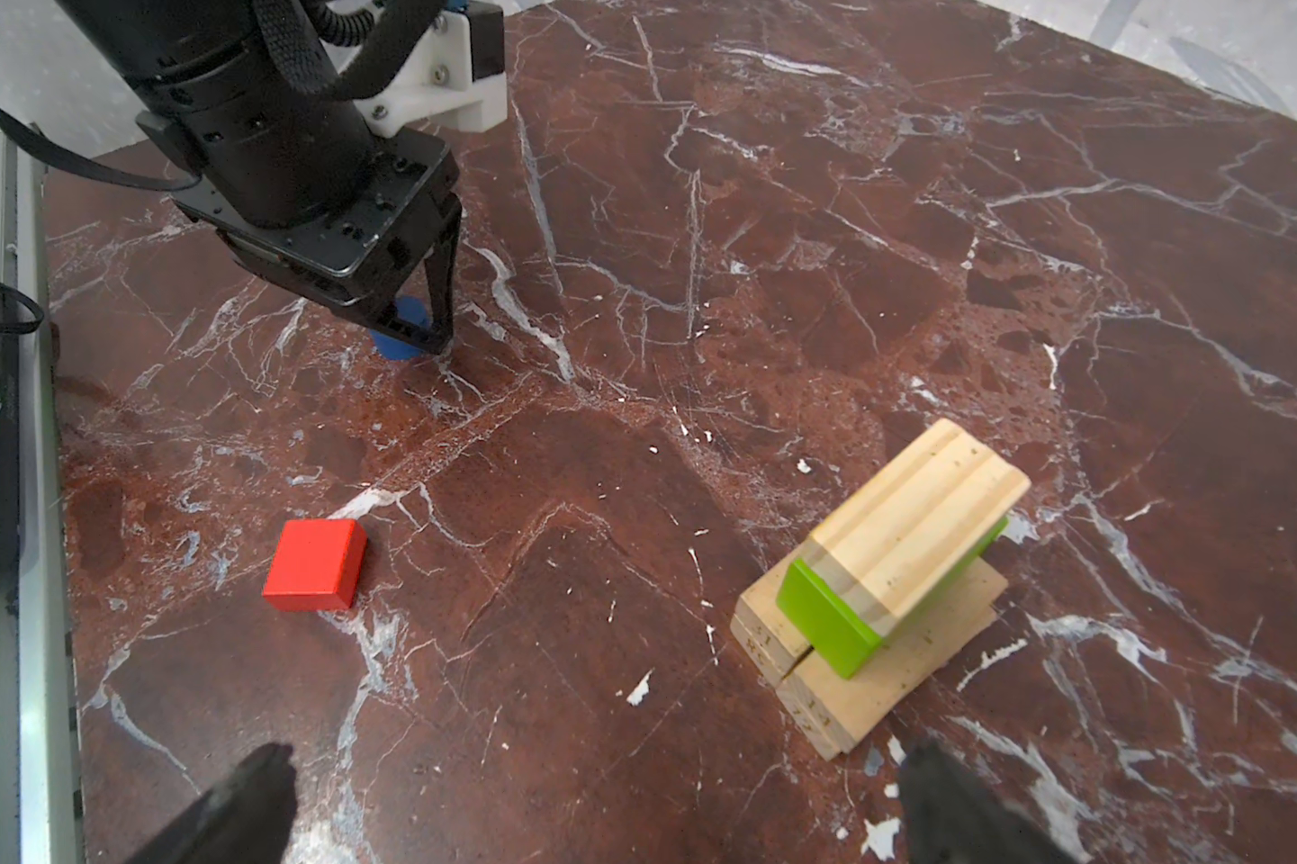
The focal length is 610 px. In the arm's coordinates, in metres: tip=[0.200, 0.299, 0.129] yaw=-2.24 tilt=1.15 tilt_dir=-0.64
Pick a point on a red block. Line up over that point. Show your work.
Red block: at (321, 546)
Going straight down, the gripper lands at: (614, 860)
Gap right in the image: about -0.112 m
Gap up in the image: about 0.098 m
Image right, in the arm's axes = (cos(yaw), sin(yaw)) = (cos(-2.24), sin(-2.24)) = (-0.620, -0.784)
Image up, in the arm's axes = (-sin(yaw), cos(yaw)) = (0.784, -0.620)
Move = gap right * image right + gap up * image up = -0.112 * (-0.620, -0.784) + 0.098 * (0.784, -0.620) = (0.146, 0.027) m
Target = tip + move = (0.200, 0.299) + (0.146, 0.027) = (0.346, 0.326) m
Distance to move = sqrt(0.146^2 + 0.027^2) = 0.148 m
Already lined up (within 0.02 m)? 0.148 >= 0.02, so no
